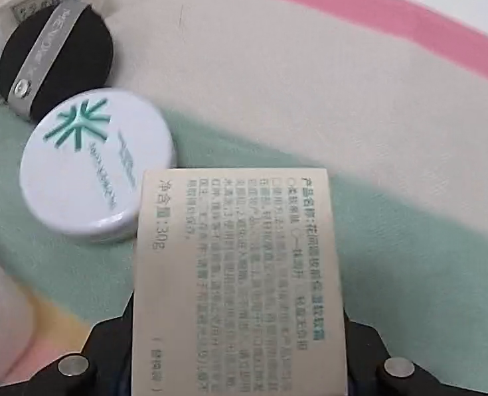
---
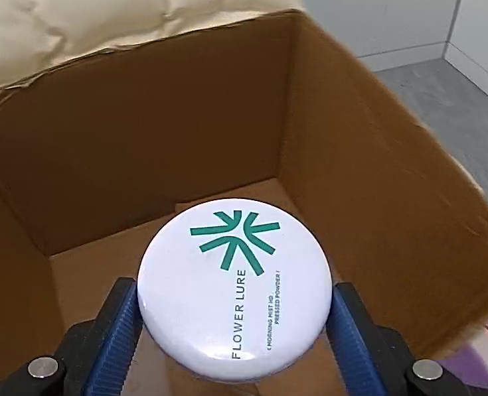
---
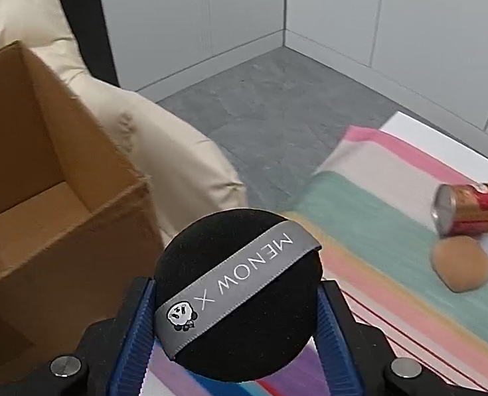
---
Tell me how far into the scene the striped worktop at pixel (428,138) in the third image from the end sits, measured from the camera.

15.0 cm.

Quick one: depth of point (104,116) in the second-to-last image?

31.2 cm.

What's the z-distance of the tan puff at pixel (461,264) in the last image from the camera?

37.0 cm.

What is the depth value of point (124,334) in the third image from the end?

9.0 cm.

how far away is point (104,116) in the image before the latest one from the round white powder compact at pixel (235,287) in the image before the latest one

25.2 cm.

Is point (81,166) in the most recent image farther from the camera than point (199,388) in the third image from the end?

Yes.

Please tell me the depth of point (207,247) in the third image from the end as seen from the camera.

8.3 cm.

